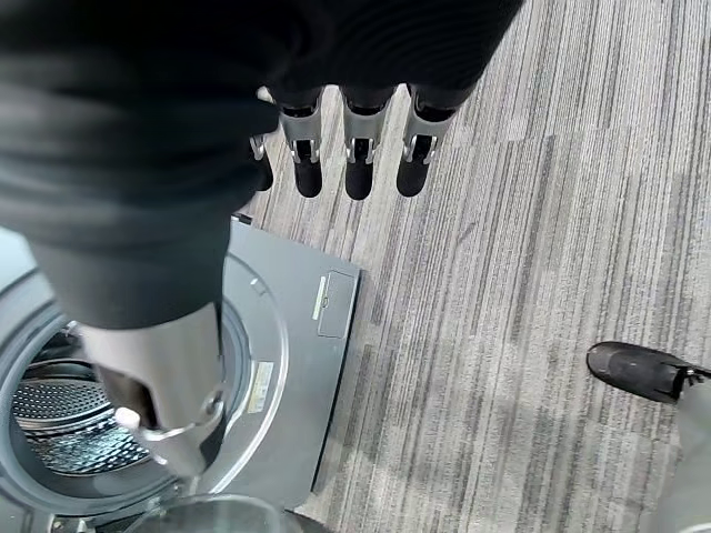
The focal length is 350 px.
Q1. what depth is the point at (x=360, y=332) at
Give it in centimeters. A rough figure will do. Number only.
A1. 82

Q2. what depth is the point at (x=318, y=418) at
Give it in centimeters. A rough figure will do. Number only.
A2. 71

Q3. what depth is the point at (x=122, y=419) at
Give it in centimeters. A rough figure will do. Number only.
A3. 8

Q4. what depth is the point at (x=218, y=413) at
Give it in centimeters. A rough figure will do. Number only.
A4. 9

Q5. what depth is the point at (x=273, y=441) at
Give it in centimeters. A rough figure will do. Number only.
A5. 63

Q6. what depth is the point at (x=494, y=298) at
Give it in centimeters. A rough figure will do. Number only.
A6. 65

